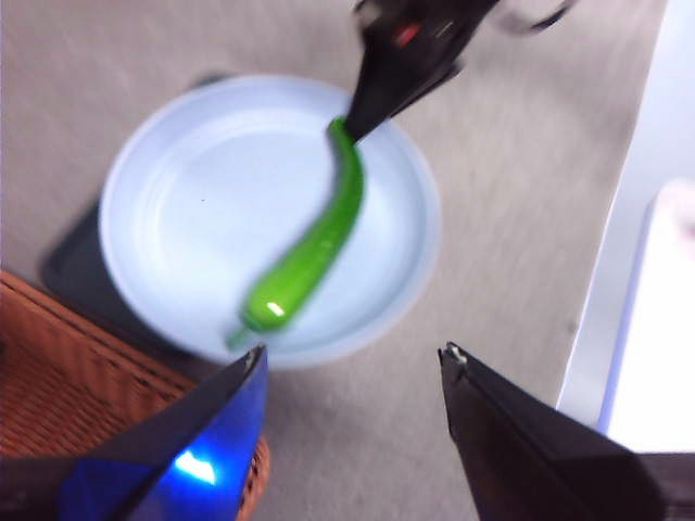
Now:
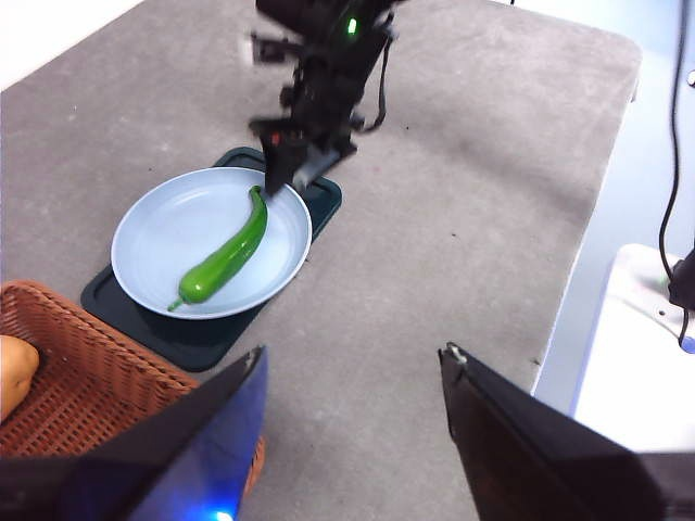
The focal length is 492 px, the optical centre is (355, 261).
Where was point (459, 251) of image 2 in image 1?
[480, 198]
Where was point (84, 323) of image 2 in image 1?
[43, 310]
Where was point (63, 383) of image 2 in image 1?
[26, 374]
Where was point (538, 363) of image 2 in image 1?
[573, 330]
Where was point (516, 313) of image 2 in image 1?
[547, 270]
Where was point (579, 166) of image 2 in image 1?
[613, 90]
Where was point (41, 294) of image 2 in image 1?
out of view
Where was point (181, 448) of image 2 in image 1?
on the gripper
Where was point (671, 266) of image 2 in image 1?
out of view
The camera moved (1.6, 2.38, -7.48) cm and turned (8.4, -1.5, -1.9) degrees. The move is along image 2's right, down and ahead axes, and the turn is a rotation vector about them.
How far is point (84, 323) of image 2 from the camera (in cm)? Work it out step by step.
In image 1: (43, 310)
Lens distortion: small
Without the rotation = (43, 310) rotated by (-8.4, 1.5, 1.9) degrees = (51, 373)
Disparity in y = 373 - 323 = 50 px
Pixels from centre = 373 - 261 = 112 px
Depth = (focal length * move down - pixels from centre * move ahead) / disparity = (492 * 2.38 - 112 * (-7.48)) / 50 = (1170.96 - (-837.76)) / 50 = 2008.72 / 50 = 40.2 cm
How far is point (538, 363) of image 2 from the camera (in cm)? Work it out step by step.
In image 1: (573, 330)
Lens distortion: small
Without the rotation = (573, 330) rotated by (-8.4, 1.5, 1.9) degrees = (593, 415)
Disparity in x = 593 - 538 = 55 px
Pixels from centre = 593 - 355 = 238 px
Depth = (focal length * move right - pixels from centre * move ahead) / disparity = (492 * 1.6 - 238 * (-7.48)) / 55 = (787.2 - (-1780.24)) / 55 = 2567.44 / 55 = 46.7 cm
